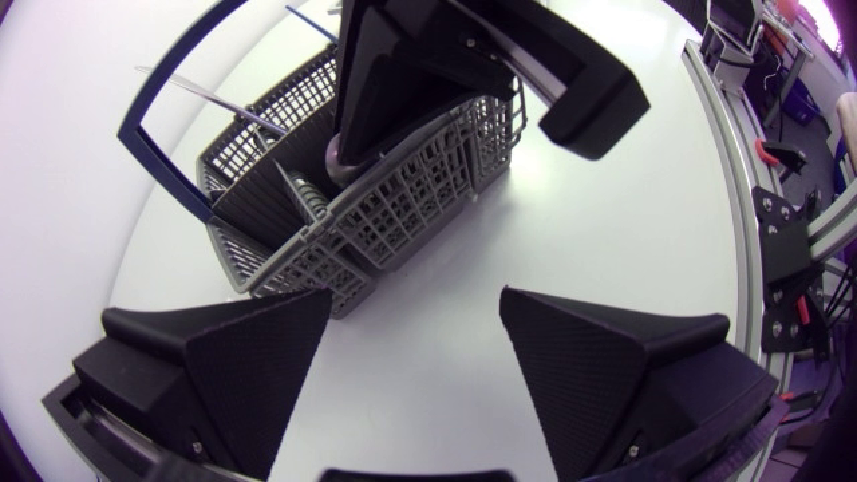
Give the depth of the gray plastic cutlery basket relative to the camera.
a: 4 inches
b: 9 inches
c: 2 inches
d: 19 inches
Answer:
b: 9 inches
